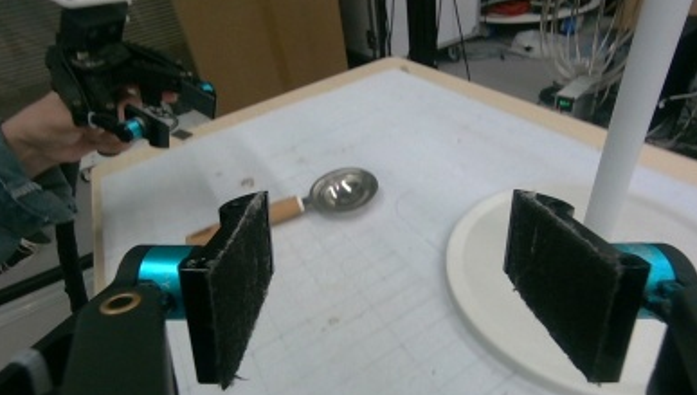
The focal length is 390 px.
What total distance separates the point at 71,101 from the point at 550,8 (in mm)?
2827

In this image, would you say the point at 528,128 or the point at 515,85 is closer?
the point at 528,128

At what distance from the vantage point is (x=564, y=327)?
0.269 feet

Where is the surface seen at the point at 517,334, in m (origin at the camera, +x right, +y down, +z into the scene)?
(0.112, 0.091, 0.256)

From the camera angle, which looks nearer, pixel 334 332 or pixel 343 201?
pixel 334 332

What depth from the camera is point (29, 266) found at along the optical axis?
4.789 ft

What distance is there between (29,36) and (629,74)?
268.7cm

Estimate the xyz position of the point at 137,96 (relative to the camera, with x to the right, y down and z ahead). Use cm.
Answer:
(-20.0, -9.6, 37.2)

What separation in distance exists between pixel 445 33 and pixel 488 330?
7.881 ft

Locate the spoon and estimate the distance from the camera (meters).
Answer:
(343,192), 0.412 meters

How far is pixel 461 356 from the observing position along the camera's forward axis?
0.857ft

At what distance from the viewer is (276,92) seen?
1988mm

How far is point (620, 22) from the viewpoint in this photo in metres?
2.21

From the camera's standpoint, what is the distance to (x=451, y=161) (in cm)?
44.7

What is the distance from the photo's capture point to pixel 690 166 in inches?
14.83

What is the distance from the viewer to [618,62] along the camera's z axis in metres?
1.40

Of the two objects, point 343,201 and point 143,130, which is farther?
point 343,201

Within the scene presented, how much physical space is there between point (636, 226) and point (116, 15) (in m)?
0.47
